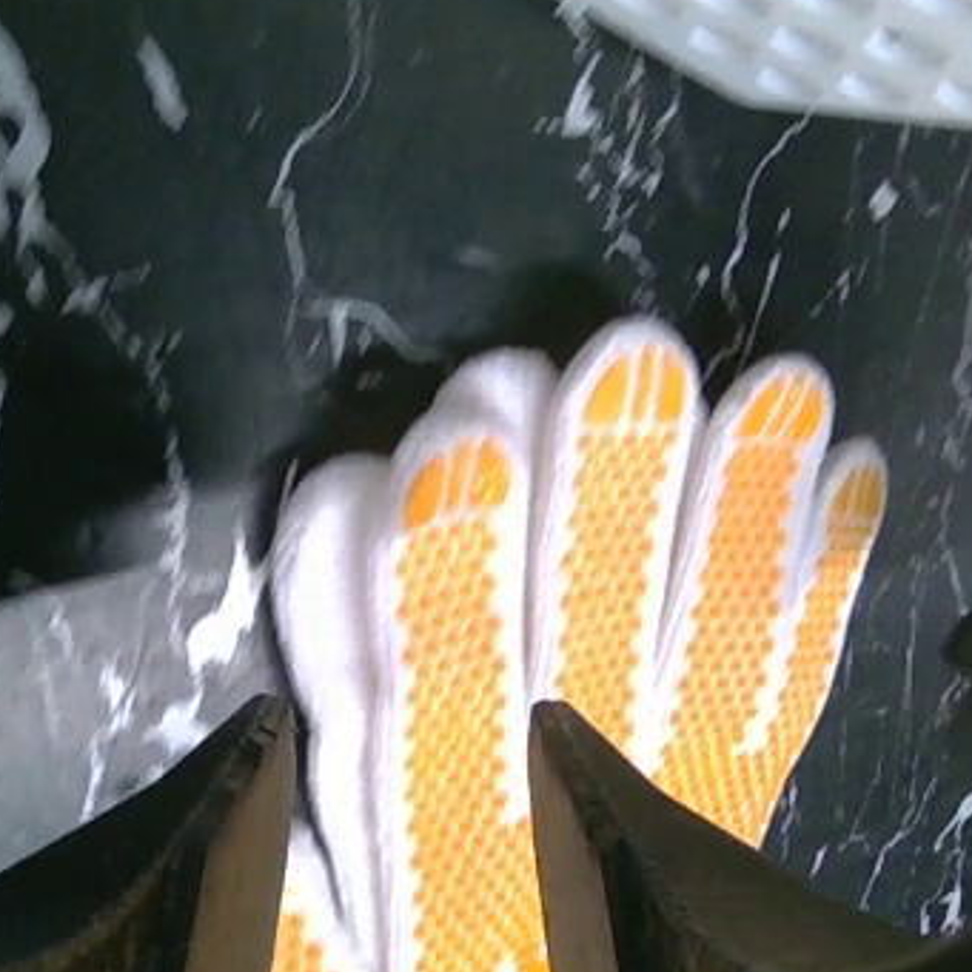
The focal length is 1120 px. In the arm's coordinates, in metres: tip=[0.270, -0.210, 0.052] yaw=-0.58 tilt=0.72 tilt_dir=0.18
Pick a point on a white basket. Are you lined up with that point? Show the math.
White basket: pixel (896, 4)
Spot straight below the gripper: (298, 632)
Offset right in the picture ≈ 0.043 m
Offset up in the picture ≈ 0.086 m
Picture right, in the arm's axes = (cos(yaw), sin(yaw)) = (cos(-0.58), sin(-0.58)) = (0.836, -0.548)
Picture up, in the arm's axes = (-sin(yaw), cos(yaw)) = (0.548, 0.836)
Move = offset right · picture right + offset up · picture up = 0.043 · (0.836, -0.548) + 0.086 · (0.548, 0.836) = (0.083, 0.048) m
Target = tip + move = (0.270, -0.210) + (0.083, 0.048) = (0.353, -0.162) m
Length of the move = √(0.083² + 0.048²) = 0.096 m
Lined up (within 0.02 m)? 0.096 ≥ 0.02, so no
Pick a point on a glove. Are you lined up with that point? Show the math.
Glove: pixel (637, 557)
Spot straight below the gripper: (298, 632)
Offset right in the picture ≈ 0.061 m
Offset up in the picture ≈ 0.003 m
Picture right, in the arm's axes = (cos(yaw), sin(yaw)) = (cos(-0.58), sin(-0.58)) = (0.836, -0.548)
Picture up, in the arm's axes = (-sin(yaw), cos(yaw)) = (0.548, 0.836)
Move = offset right · picture right + offset up · picture up = 0.061 · (0.836, -0.548) + 0.003 · (0.548, 0.836) = (0.053, -0.031) m
Target = tip + move = (0.270, -0.210) + (0.053, -0.031) = (0.323, -0.241) m
Length of the move = √(0.053² + (-0.031)²) = 0.061 m
Lined up (within 0.02 m)? 0.061 ≥ 0.02, so no
